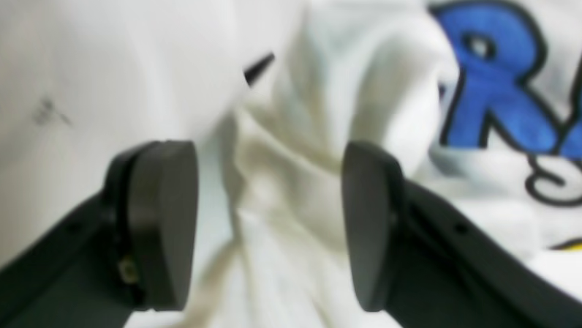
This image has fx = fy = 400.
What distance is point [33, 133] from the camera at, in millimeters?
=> approximately 189 millimeters
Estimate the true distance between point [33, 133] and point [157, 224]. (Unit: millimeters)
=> approximately 148 millimeters
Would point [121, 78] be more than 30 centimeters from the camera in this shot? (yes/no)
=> no
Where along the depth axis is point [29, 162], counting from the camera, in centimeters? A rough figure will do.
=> approximately 19 centimeters
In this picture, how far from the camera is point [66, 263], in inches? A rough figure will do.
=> approximately 3 inches
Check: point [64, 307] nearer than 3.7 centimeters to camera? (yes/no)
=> no
